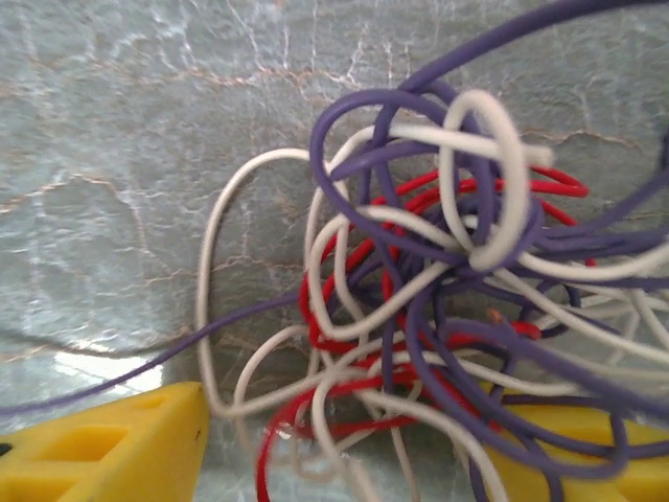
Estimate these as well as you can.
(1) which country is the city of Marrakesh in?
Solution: Marrakesh is in Morocco.
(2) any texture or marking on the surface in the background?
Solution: Yes, it has thin, vein-like lines running across it, some pale and some brownish.
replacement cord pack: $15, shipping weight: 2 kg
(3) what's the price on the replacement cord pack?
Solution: The replacement cord pack costs $15.
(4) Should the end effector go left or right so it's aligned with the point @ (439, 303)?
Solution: right
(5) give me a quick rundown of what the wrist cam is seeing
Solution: A messy tangle of purple, white and red cords sits on a grayish surface, mostly toward the right side. Yellow gripper fingers poke in at the bottom left and bottom right.
